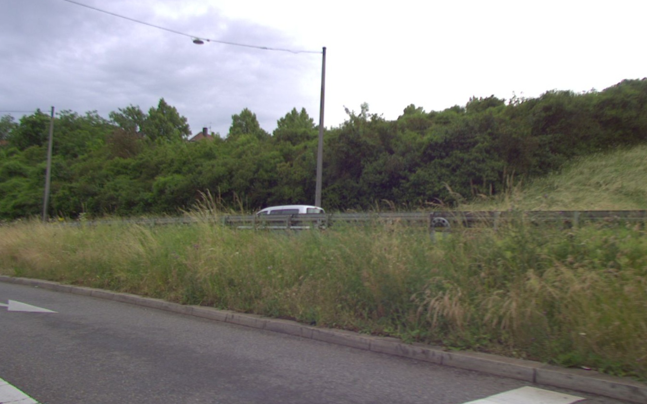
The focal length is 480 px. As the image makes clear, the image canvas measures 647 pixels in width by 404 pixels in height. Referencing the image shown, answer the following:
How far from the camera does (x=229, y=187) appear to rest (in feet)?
120

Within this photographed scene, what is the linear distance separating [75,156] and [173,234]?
56.5 meters

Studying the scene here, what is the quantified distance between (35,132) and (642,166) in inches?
3273

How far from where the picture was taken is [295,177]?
32394mm

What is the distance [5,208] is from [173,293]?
166ft

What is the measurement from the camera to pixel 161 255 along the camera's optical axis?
1117cm

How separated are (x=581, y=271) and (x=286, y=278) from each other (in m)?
4.63

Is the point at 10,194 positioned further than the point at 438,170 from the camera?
Yes

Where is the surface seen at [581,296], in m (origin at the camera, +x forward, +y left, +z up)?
(5.13, -2.88, -1.03)

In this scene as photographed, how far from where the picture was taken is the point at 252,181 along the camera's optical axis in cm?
3476

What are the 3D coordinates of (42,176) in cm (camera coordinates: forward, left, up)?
(5279, 2955, 259)

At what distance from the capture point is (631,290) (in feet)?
16.4

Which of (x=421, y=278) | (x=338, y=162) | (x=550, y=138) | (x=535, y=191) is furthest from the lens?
(x=338, y=162)

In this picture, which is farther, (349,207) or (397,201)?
(349,207)

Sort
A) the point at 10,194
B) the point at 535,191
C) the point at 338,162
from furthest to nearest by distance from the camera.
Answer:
the point at 10,194 → the point at 338,162 → the point at 535,191

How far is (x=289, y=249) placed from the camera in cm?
927

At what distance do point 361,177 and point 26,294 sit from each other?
67.9 ft

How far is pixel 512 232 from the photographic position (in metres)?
6.88

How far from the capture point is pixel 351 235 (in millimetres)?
8089

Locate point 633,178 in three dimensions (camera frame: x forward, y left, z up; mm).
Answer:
(22312, -14986, 1122)

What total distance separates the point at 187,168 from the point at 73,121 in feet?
132

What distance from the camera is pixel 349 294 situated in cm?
698
